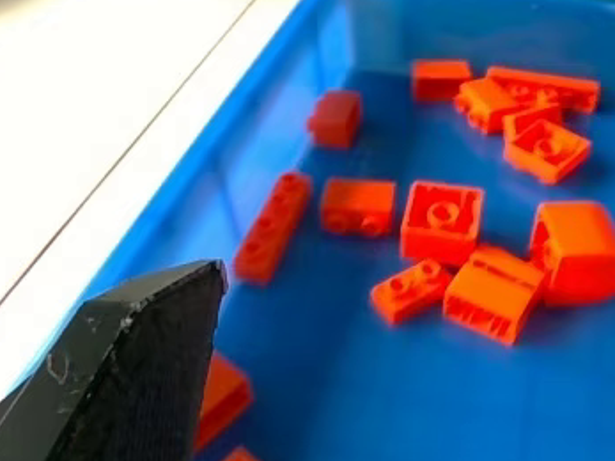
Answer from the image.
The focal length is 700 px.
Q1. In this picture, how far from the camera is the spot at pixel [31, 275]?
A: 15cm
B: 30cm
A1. B: 30cm

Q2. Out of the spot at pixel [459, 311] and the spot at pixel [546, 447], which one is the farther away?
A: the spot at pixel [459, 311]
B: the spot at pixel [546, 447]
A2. A: the spot at pixel [459, 311]

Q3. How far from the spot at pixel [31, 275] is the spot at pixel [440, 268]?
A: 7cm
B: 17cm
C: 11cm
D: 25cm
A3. B: 17cm

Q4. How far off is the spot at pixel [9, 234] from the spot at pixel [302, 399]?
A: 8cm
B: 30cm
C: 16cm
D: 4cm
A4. C: 16cm

